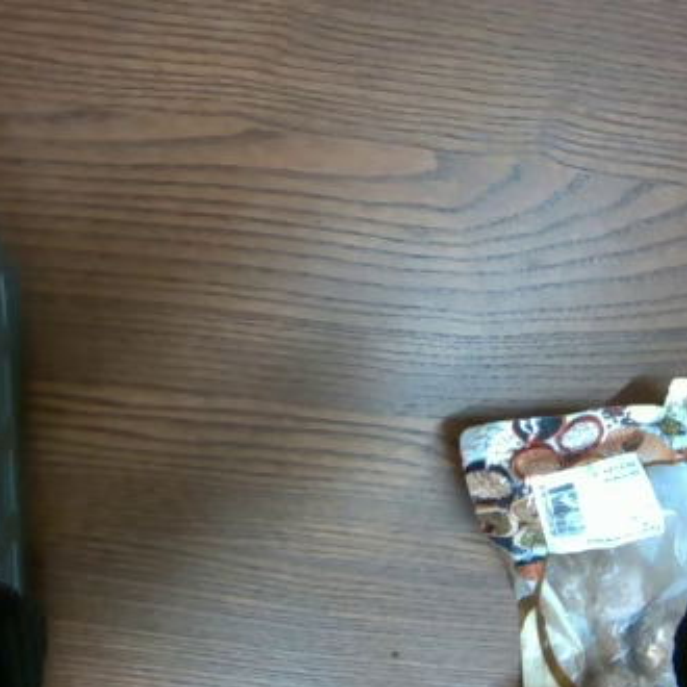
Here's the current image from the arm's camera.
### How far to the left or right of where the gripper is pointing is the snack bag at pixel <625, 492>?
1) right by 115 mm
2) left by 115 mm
1

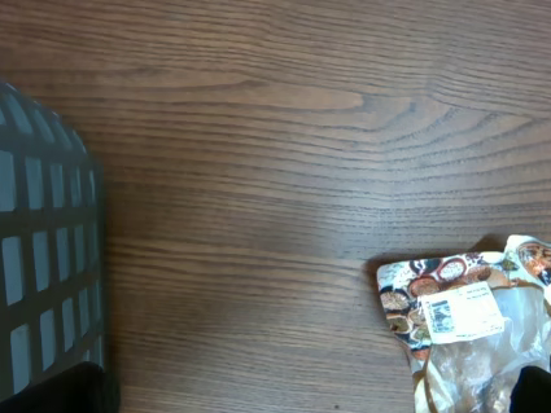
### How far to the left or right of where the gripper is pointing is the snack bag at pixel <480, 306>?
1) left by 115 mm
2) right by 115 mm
2

